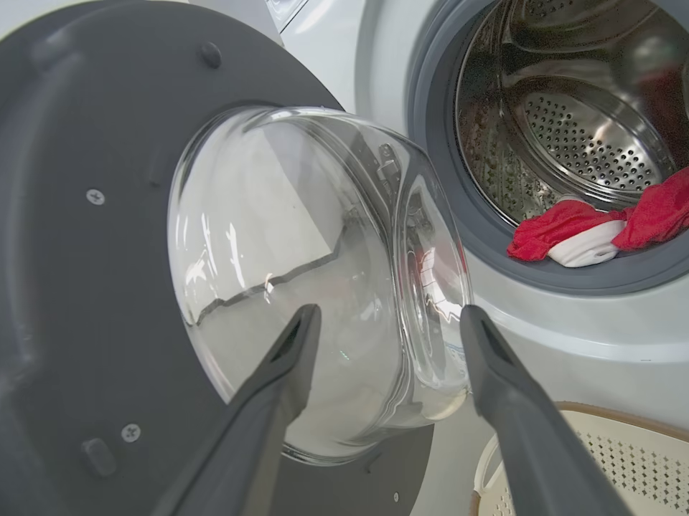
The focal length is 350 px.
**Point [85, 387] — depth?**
5.8 inches

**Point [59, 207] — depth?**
6.3 inches

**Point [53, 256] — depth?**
6.0 inches

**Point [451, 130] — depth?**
17.3 inches

